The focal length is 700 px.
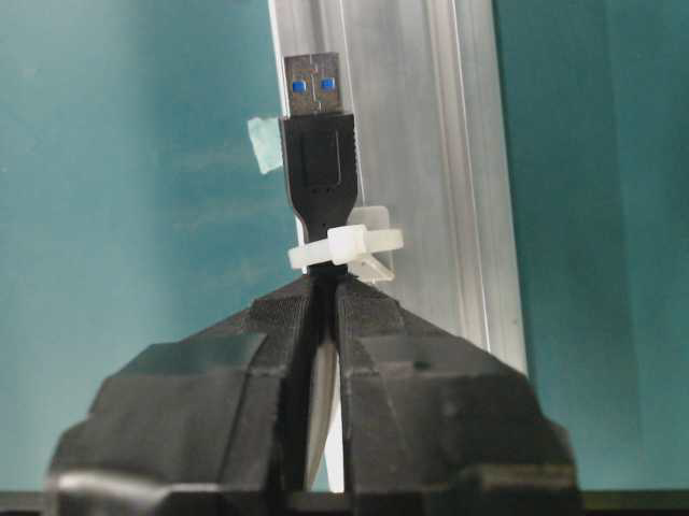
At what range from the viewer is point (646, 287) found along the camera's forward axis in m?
0.22

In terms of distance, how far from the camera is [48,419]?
21.9cm

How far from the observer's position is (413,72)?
7.85 inches

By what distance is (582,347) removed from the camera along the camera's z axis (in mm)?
224

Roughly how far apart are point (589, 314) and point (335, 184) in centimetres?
11.1

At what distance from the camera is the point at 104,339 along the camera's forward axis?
21.7 centimetres

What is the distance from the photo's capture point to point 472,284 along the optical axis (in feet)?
0.69

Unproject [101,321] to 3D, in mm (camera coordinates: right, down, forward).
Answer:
(-74, 17, 217)

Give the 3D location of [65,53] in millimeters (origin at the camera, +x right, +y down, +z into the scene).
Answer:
(-82, -64, 209)

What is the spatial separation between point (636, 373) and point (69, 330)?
0.18 metres

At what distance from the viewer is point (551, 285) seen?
0.725 ft

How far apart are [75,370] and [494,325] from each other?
130 mm

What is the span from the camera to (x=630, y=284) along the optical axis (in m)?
0.22

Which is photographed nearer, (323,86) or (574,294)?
(323,86)

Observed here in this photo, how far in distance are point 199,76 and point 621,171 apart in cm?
13.3

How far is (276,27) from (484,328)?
0.352 ft

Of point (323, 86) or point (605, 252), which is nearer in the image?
point (323, 86)

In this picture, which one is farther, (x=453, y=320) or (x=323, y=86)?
(x=453, y=320)

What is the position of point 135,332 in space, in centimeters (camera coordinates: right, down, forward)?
(-6.4, 2.0, 21.7)

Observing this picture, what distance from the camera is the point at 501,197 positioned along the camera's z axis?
210mm

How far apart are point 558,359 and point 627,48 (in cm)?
9.9
